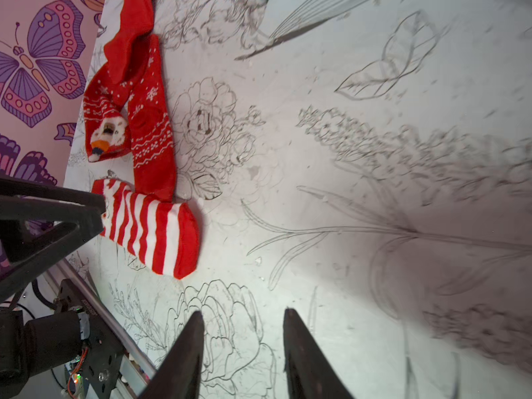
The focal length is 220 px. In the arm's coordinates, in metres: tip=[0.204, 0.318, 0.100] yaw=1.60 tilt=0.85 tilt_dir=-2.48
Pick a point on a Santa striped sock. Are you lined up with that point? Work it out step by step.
Santa striped sock: pixel (154, 227)
Spot straight below the gripper: (312, 288)
Error right in the image ~ -0.169 m
Error up in the image ~ 0.046 m
Image right, in the arm's axes = (cos(yaw), sin(yaw)) = (cos(1.60), sin(1.60)) = (-0.029, 1.000)
Image up, in the arm's axes = (-sin(yaw), cos(yaw)) = (-1.000, -0.029)
Move = error right * image right + error up * image up = -0.169 * (-0.029, 1.000) + 0.046 * (-1.000, -0.029) = (-0.041, -0.170) m
Target = tip + move = (0.204, 0.318) + (-0.041, -0.170) = (0.163, 0.148) m
Length of the move = sqrt((-0.041)**2 + (-0.170)**2) = 0.175 m
Lined up (within 0.02 m)? 0.175 >= 0.02, so no
